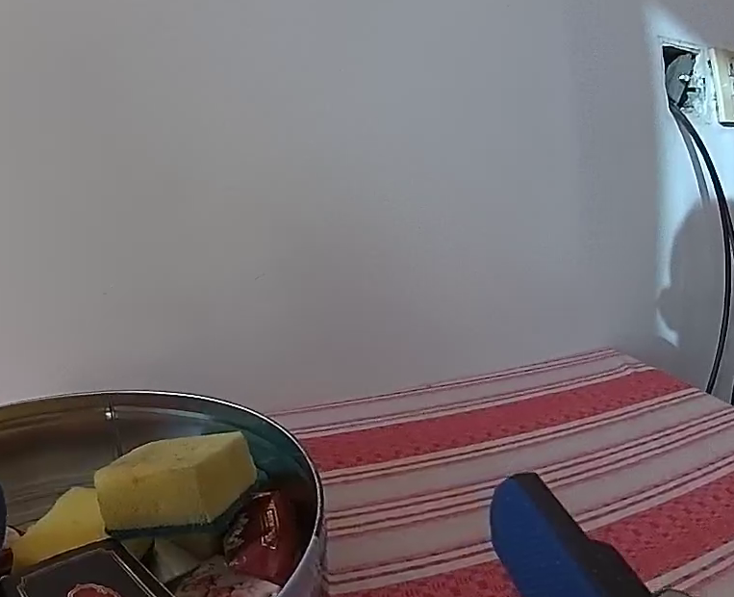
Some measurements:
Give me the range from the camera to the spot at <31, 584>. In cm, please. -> 15.9 cm
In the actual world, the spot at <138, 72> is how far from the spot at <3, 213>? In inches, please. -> 5.1 in
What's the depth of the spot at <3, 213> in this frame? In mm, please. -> 331 mm
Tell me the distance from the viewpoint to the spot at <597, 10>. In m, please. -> 0.447 m
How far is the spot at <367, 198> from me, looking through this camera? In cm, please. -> 41.4 cm
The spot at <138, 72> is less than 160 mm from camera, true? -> No
